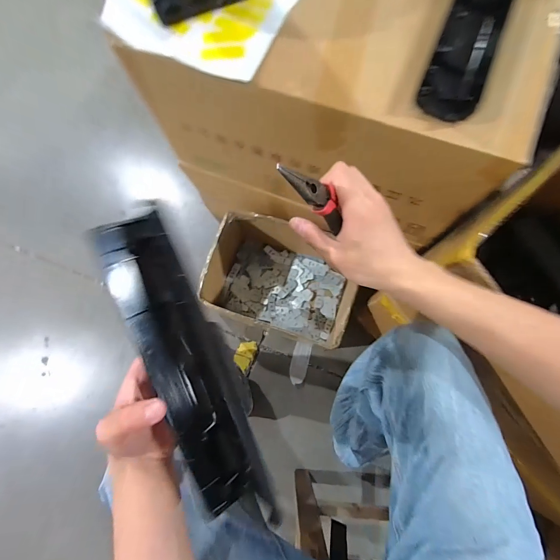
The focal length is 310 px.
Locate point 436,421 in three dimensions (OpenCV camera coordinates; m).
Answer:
(0.180, 0.163, 0.356)

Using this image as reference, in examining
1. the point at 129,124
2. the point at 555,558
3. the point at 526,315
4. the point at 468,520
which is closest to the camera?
the point at 526,315

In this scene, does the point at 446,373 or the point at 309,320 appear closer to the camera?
the point at 446,373

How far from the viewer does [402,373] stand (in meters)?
0.39

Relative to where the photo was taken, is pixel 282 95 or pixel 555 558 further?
pixel 555 558

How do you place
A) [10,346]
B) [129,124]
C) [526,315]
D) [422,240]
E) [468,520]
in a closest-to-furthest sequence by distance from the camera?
[526,315] < [468,520] < [422,240] < [10,346] < [129,124]

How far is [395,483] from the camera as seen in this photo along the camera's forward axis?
1.289 feet

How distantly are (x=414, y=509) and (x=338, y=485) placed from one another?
46.4 centimetres

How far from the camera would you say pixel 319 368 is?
0.82m

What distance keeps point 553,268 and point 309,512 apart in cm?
73.8

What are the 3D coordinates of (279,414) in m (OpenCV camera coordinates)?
(0.000, 0.344, 0.788)

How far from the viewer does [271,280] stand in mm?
852

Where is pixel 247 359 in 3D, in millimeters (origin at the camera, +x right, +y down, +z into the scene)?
(-87, 213, 832)

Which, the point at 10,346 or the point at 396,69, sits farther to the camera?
the point at 10,346

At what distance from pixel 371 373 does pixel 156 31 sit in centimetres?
54.5

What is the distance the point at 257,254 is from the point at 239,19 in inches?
21.01

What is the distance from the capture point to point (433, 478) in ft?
1.14

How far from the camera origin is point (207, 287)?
27.00 inches

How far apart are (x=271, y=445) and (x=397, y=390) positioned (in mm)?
498

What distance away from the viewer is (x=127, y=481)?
0.904ft

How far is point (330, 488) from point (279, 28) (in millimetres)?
917

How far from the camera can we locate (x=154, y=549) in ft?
0.89

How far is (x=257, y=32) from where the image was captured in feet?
1.31
